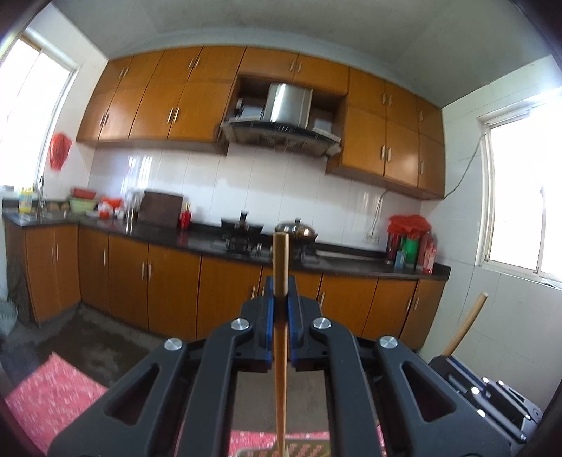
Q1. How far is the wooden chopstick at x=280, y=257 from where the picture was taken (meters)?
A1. 0.10

